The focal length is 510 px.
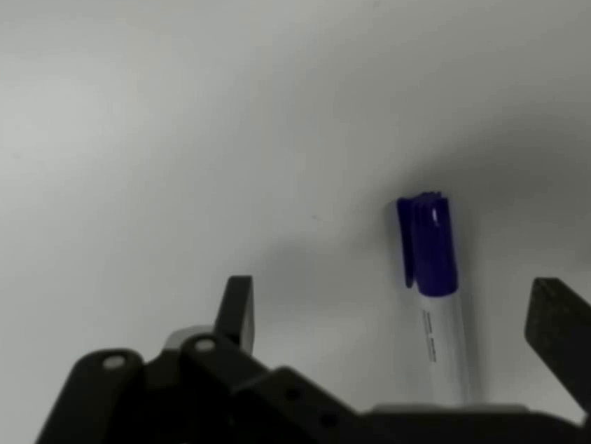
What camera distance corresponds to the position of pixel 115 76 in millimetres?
197

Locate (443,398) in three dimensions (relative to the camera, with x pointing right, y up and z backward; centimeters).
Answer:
(6.7, -7.9, -23.0)

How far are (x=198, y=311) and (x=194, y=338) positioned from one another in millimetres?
121

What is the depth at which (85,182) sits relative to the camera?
0.707ft

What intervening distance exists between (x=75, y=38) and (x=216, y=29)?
5.4 cm

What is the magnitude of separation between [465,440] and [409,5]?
14.1 centimetres

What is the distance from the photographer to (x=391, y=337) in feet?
0.744

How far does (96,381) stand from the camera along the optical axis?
0.101 m

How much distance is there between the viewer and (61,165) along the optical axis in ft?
0.703

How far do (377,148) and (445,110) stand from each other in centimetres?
2.8

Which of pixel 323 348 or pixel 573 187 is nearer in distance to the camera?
pixel 573 187

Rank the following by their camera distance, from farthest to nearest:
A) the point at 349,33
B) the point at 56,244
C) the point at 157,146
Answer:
the point at 56,244
the point at 157,146
the point at 349,33

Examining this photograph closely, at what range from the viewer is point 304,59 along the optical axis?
186 millimetres

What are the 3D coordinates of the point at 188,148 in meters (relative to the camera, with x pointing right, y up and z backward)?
(-0.043, 0.029, -0.204)

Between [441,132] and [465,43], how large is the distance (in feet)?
0.103

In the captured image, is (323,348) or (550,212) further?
(323,348)

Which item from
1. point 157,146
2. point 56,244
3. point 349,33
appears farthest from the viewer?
point 56,244

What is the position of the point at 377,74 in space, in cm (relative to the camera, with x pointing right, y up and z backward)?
(2.9, 5.3, -18.4)

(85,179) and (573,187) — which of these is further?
(85,179)

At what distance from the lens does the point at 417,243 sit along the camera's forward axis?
0.199 m

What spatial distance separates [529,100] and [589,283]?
8.0 cm

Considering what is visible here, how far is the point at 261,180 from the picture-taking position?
0.674 feet

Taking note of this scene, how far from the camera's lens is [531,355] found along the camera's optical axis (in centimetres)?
22.2
